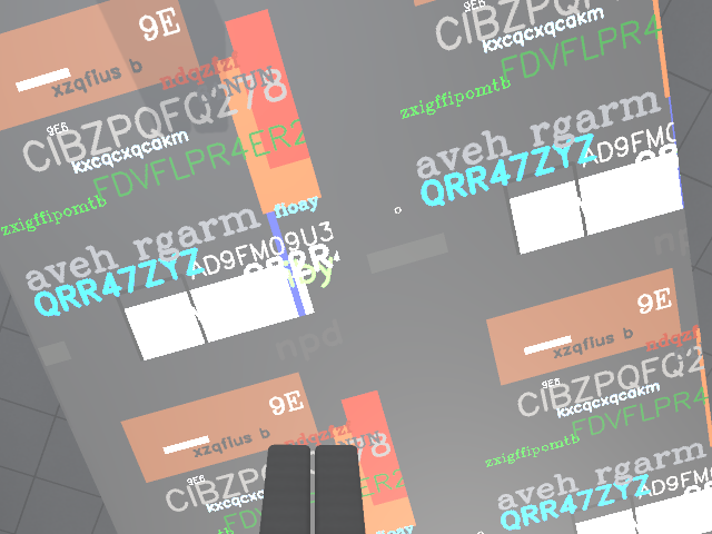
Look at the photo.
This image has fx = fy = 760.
Range to the book at column 342, row 250? No need to be exact.
15 cm
Distance of the spot at pixel column 149, row 152 from the lens? No need to be exact.
14 cm
Can you tell how far the spot at pixel column 176, row 428 is from the camera? No need to be exact.
16 cm
Along the viewing direction, how far away is the spot at pixel column 612, row 136? No need to be exact.
15 cm
